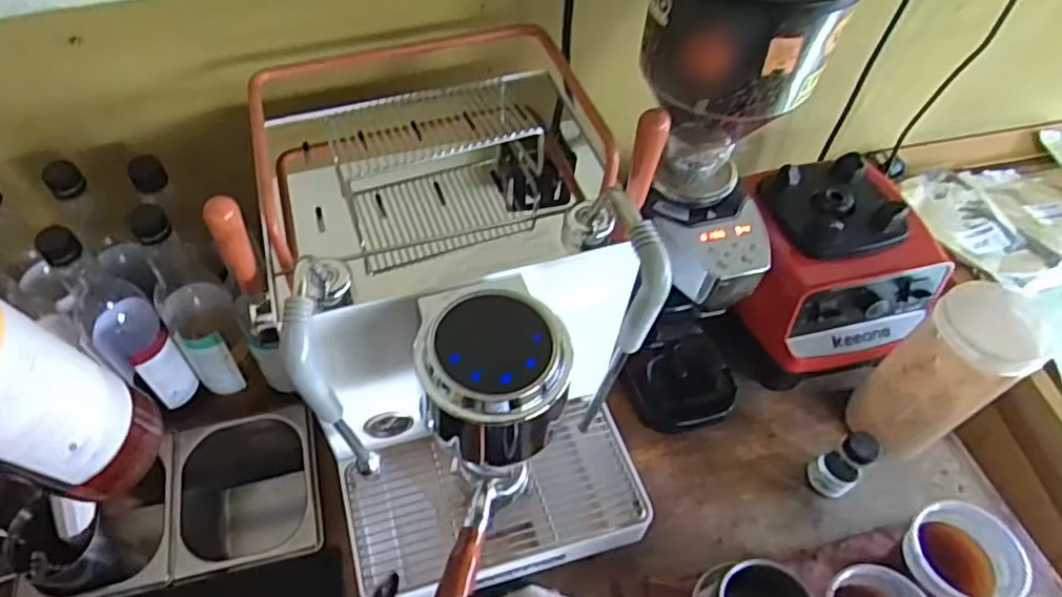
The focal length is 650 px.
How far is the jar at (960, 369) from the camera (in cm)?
64.9
